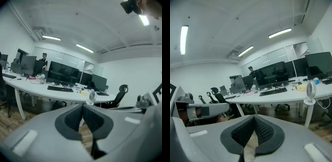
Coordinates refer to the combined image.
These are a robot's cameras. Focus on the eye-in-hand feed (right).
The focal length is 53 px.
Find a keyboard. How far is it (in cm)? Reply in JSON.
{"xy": [273, 91], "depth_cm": 86.3}
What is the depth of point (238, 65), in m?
4.347
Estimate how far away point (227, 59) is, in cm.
318.4
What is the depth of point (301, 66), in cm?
88.4
